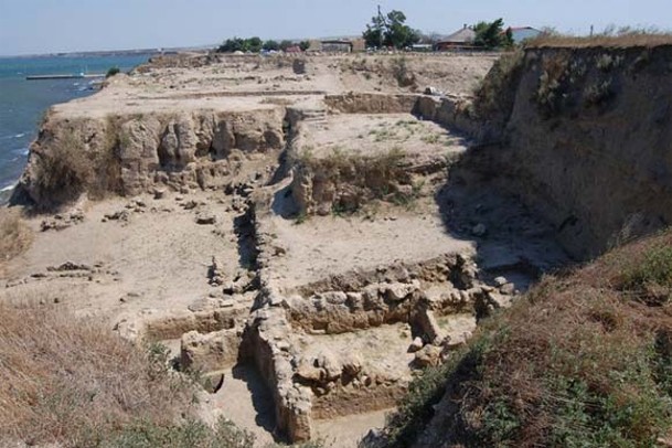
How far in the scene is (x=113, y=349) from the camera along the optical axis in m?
7.06

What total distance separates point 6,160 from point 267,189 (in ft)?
69.6

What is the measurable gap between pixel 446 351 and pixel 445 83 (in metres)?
28.9

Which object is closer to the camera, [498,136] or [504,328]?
[504,328]

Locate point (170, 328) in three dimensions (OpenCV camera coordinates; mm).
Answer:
(-3085, 1943, 10898)

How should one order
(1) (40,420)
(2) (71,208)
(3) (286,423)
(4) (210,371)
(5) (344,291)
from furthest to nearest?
1. (2) (71,208)
2. (5) (344,291)
3. (4) (210,371)
4. (3) (286,423)
5. (1) (40,420)

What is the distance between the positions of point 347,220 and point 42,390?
10.2m

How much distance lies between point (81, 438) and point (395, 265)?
789 cm

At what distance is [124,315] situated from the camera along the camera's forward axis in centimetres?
1147

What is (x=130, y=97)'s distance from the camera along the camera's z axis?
26.5 metres

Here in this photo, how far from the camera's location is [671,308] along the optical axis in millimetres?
5816

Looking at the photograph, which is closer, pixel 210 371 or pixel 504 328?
pixel 504 328

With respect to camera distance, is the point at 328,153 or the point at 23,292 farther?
the point at 328,153

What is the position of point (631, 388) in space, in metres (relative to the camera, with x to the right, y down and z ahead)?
(2.46, 1.37, 4.87)

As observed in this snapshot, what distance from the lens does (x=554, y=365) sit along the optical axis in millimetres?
5203

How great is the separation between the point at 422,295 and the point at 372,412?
9.76 ft

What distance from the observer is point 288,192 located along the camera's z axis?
659 inches

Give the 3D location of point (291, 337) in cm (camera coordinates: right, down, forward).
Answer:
(-75, 193, 1000)

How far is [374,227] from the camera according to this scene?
1482cm

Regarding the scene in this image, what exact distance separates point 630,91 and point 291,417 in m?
9.54

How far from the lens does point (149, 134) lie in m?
20.5

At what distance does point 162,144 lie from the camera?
20.5 meters

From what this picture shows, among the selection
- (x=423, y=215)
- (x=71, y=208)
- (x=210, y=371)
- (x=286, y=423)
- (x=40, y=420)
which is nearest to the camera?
(x=40, y=420)
